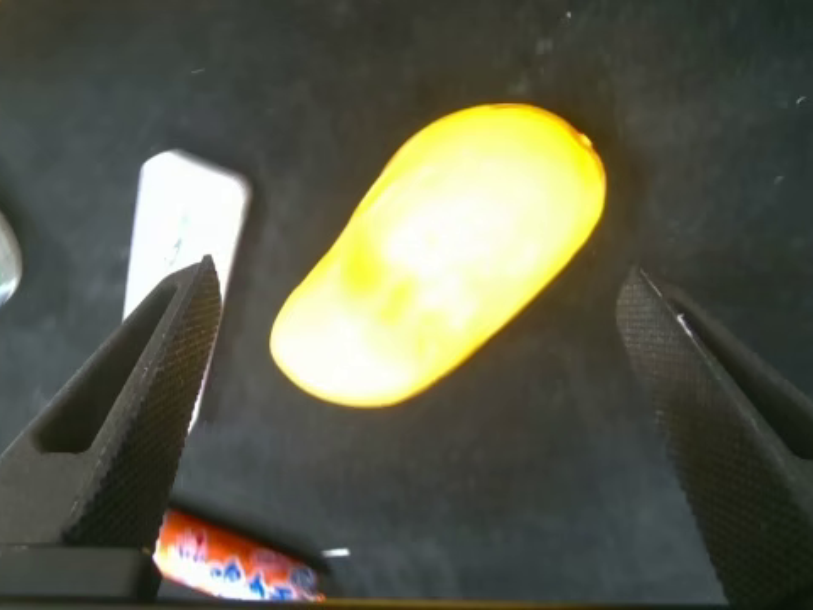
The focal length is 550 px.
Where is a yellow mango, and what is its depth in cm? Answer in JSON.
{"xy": [432, 253], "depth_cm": 14.8}
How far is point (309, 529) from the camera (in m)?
0.278
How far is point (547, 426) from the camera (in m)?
0.221
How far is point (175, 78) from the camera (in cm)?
18.4
